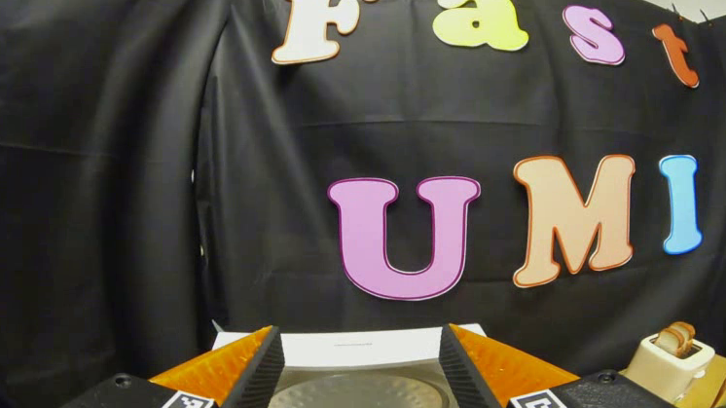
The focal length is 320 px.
Input: Range to the spot at pixel x=443, y=8? [metres] Round it.
Output: 0.59 m
Input: What's the depth of the spot at pixel x=300, y=293 in this frame? [metres] Round it.
Output: 0.61 m
Input: Which is closest to the camera between the spot at pixel x=210, y=123 and the spot at pixel x=142, y=56?
Output: the spot at pixel x=142, y=56
Input: the camera and the spot at pixel x=302, y=90 more than 1 m apart?
Output: no
Input: What distance separates the spot at pixel x=398, y=120 from the camera? [metres] Round it.
Output: 0.61 m
Input: Let me know the depth of the spot at pixel x=101, y=246. [metres] Round it.
Output: 0.37 m
Input: The spot at pixel x=210, y=123 from the spot at pixel x=142, y=56, distance? [metres] Round it.
Output: 0.23 m
